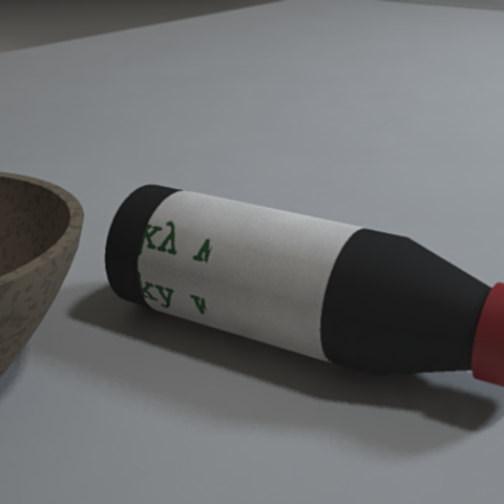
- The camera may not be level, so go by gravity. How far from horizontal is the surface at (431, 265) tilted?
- about 20 deg
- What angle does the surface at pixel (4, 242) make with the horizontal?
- about 59 deg
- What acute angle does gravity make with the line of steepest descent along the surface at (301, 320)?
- about 0 deg
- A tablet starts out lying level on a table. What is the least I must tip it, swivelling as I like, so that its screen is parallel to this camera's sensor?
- about 66 deg
